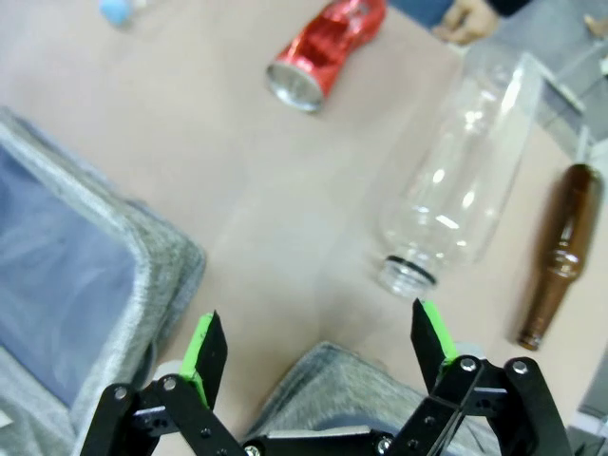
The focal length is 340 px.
Q1. Depth reading at the point at x=37, y=383? Use centimeters. Round it. Tell me briefly.
A1. 23 cm.

Q2. Range to the dented red can at x=328, y=52? Use centimeters. Round it. Answer in a sentence.
A2. That's 24 cm.

Q3. Quick one: depth of the point at x=269, y=51? Use centimeters. Round it. Tell me briefly.
A3. 28 cm, roughly.

Q4. Under 60 cm from the camera, the point at x=108, y=123?
A4. yep

Q5. What's the range from the camera to the point at x=472, y=303? Use centimeters. Round it. Answer in a sentence.
A5. It's about 28 cm away.

Q6. What's the camera depth reading for the point at x=264, y=181? Use centimeters. Round it. Tell me briefly.
A6. Close to 27 cm.

Q7. Tell me how far into the scene the point at x=473, y=85 sits, measured from the camera. Use centimeters. Round it. Answer in a sentence.
A7. The point at x=473, y=85 sits about 30 cm away.

Q8. what's the real distance the dented red can at x=328, y=52 to the point at x=211, y=237
Use centimeters. Round it. Tell me briefly.
A8. About 17 cm, straight-line.

